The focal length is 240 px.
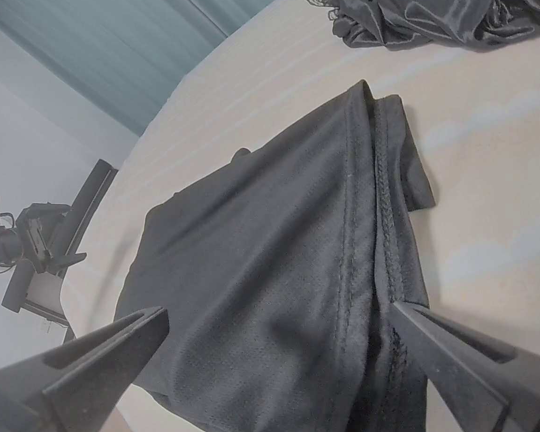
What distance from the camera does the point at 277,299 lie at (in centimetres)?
11.9

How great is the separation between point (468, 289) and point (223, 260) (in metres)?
0.14

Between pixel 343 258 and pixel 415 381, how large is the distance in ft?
0.20

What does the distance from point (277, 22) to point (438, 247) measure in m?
0.70

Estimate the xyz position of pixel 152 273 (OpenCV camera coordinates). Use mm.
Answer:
(-113, 57, 222)

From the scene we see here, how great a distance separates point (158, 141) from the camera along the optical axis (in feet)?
2.35

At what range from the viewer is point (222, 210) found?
0.630 feet

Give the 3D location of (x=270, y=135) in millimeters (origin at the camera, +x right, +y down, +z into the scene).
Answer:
(0, -86, 253)

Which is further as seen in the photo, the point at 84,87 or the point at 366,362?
the point at 84,87

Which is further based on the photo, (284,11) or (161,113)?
(161,113)

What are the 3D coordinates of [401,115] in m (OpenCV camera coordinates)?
(0.081, -0.060, 0.130)

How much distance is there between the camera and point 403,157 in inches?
4.78

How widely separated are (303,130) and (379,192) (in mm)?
75

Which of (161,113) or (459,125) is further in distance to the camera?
(161,113)

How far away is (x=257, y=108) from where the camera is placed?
1.033ft

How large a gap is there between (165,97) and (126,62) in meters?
0.46

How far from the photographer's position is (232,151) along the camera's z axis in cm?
29.8

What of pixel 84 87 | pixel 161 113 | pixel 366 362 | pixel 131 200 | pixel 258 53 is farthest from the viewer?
pixel 84 87

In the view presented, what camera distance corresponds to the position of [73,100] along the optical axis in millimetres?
1870

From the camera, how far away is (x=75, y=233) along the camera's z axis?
1875mm

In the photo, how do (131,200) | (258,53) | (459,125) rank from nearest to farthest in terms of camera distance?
(459,125)
(258,53)
(131,200)

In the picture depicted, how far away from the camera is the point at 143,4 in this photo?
3.810 feet

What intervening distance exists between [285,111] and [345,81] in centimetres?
7.5
